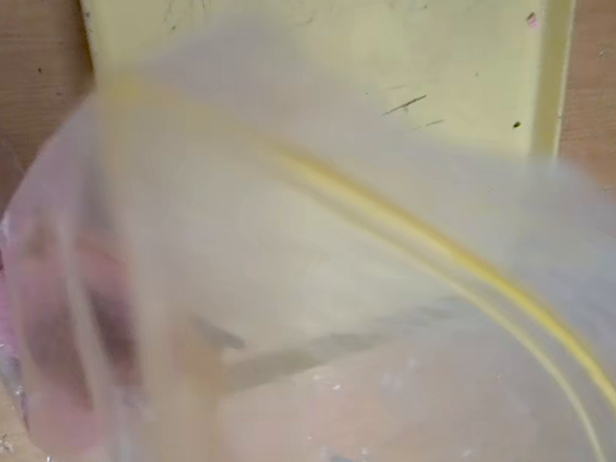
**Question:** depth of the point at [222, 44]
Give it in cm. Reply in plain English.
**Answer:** Looks like 20.8 centimeters.

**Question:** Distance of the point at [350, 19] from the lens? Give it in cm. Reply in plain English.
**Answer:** Roughly 23.8 centimeters from the viewpoint.

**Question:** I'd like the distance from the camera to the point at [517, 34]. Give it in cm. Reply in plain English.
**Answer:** I'd estimate 29.0 centimeters.

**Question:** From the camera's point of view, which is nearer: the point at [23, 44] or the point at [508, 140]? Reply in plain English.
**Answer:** The point at [23, 44] is the nearer one.

